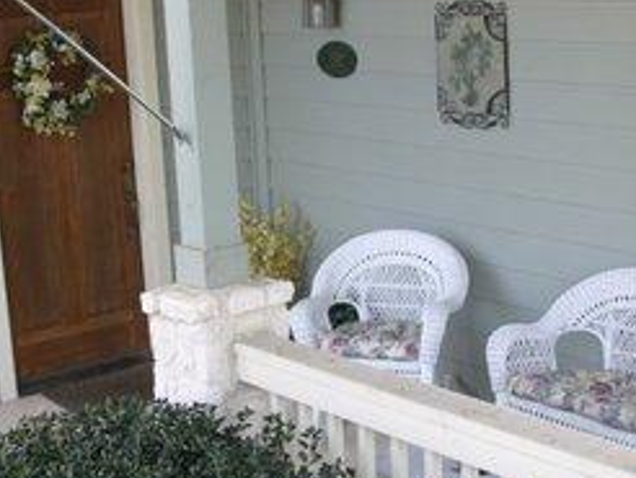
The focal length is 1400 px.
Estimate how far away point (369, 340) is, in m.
5.37
